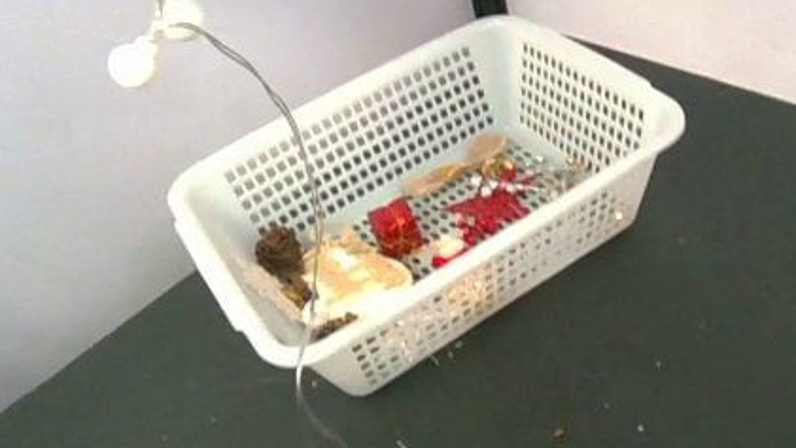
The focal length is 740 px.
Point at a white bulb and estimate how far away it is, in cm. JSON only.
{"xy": [135, 59], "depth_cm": 62.9}
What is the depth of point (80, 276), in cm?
67.5
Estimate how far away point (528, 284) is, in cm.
57.4
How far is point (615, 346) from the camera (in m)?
0.543
